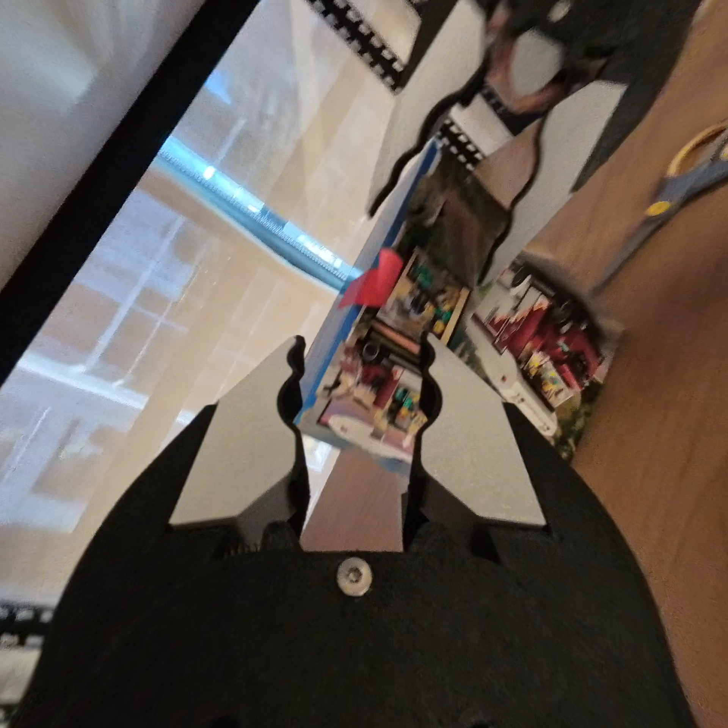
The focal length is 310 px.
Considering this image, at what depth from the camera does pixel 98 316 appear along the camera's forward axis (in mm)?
484

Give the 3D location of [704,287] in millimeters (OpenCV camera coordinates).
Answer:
(305, -68, 273)

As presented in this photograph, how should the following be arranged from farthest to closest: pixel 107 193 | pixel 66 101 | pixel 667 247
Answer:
pixel 107 193 → pixel 66 101 → pixel 667 247

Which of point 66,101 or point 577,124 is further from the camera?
point 66,101

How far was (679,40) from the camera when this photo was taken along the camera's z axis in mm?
120

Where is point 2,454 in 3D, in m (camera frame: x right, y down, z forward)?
(-0.527, 0.131, 0.445)

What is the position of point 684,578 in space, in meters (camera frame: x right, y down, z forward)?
(0.219, 0.146, 0.208)

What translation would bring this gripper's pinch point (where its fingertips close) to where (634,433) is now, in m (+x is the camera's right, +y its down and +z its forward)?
(0.237, 0.076, 0.115)

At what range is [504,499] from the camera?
2.58 inches

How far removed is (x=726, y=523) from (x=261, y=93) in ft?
2.734

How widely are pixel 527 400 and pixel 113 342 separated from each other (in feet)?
1.960

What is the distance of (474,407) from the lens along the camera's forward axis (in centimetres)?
9.0

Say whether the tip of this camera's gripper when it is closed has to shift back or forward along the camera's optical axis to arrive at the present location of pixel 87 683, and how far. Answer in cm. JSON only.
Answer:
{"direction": "back", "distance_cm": 11.3}

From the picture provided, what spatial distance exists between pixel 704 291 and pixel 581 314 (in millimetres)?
106

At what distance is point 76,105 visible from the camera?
377mm

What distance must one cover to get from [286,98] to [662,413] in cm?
75.9

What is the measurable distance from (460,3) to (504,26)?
22 millimetres

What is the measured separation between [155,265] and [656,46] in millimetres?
611

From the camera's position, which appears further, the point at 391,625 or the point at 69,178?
the point at 69,178

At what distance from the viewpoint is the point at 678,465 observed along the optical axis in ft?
0.773

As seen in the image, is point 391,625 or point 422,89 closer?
point 391,625

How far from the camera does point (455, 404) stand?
91mm

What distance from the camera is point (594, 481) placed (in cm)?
27.5

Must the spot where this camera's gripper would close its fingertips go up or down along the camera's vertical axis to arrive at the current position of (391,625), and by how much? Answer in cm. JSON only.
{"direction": "down", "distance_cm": 5.3}

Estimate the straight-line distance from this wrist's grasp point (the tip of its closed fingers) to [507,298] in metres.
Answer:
0.151

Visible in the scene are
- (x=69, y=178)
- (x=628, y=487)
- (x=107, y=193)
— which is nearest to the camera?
(x=628, y=487)

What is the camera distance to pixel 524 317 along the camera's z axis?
25.2cm
